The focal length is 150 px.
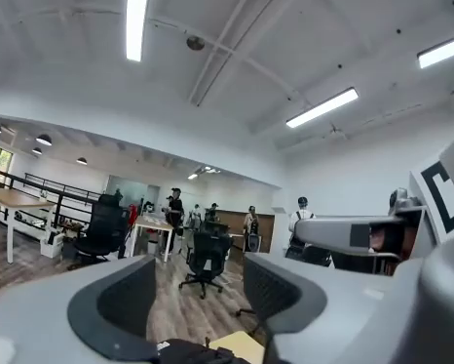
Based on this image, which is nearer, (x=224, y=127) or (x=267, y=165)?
(x=224, y=127)

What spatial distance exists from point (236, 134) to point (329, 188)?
2508mm

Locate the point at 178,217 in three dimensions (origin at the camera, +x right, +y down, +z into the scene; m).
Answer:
(-1.225, 0.913, 3.562)

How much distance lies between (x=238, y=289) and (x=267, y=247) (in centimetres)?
234.3

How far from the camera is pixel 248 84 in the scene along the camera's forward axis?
2.482m

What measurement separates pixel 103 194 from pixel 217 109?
2.969 m

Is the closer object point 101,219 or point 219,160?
point 101,219

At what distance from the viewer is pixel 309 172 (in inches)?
141.74

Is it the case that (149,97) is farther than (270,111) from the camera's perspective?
No

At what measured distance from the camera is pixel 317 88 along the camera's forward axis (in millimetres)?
2236

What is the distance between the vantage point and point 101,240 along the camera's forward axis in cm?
159.5

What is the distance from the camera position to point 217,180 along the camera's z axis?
5.916m

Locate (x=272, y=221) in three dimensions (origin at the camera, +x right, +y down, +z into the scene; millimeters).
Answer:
(1407, 1185, 4425)

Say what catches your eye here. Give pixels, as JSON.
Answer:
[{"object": "table", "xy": [238, 347]}]

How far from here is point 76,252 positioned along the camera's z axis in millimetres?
1426

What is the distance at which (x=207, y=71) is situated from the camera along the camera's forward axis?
7.494 feet

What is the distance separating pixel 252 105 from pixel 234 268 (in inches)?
147.41

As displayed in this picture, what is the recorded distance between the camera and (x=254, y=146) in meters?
3.744
